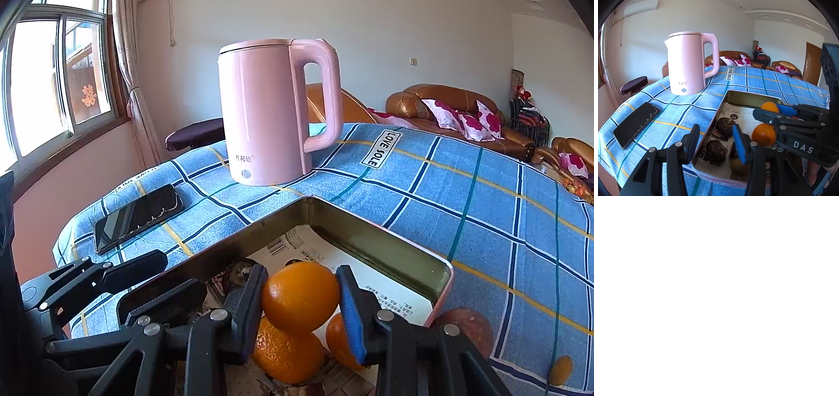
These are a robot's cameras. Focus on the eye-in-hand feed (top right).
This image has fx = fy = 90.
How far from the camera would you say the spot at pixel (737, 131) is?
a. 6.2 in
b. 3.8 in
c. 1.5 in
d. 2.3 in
b
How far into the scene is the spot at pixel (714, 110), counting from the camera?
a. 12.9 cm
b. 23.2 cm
b
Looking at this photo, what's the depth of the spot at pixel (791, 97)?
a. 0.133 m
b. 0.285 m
b
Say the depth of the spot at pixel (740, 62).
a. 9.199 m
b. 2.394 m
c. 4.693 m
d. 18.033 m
b
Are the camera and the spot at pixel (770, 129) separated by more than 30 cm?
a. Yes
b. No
b
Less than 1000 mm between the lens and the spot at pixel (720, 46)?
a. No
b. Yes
a
